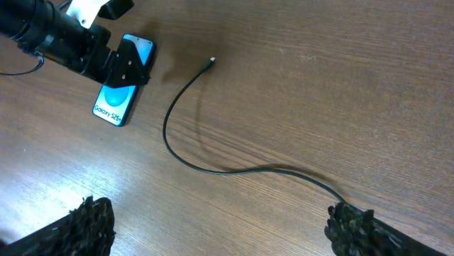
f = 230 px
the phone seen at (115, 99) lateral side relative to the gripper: Left
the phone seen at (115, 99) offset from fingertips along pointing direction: 309 mm
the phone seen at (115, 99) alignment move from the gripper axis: 192 mm left, 51 mm down
